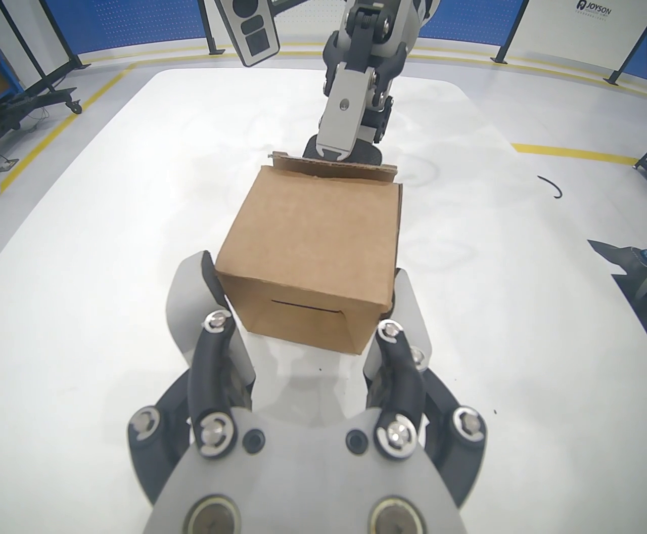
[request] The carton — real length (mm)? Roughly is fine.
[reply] 111mm
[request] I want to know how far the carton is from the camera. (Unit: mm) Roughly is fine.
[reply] 106mm
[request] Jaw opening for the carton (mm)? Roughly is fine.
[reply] 78mm
